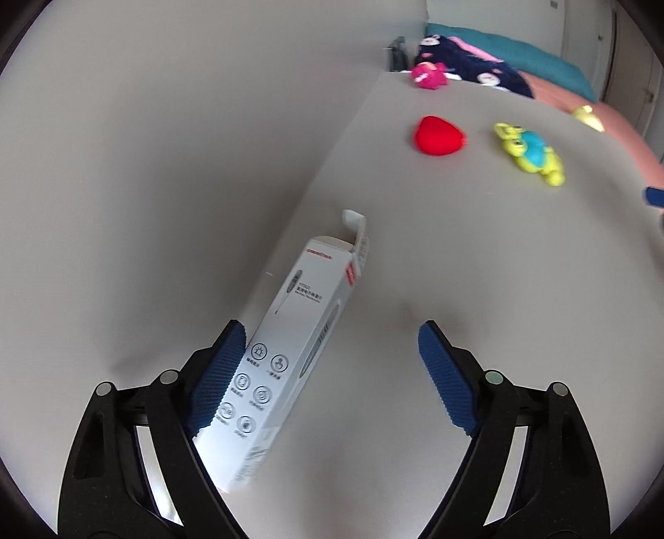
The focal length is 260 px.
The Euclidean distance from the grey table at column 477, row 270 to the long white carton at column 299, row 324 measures 11.2 centimeters.
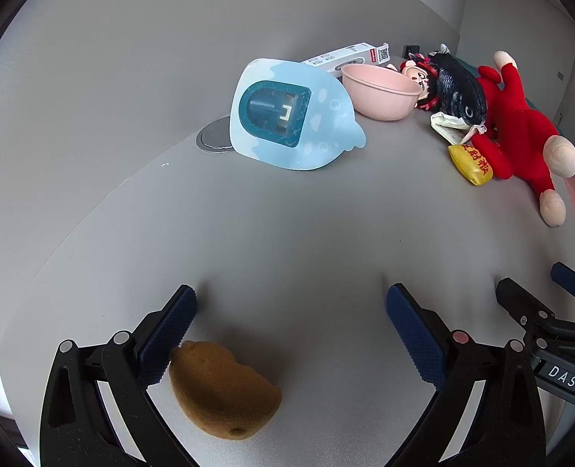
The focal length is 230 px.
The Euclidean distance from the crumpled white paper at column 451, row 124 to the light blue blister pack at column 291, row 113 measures 16.3 centimeters.
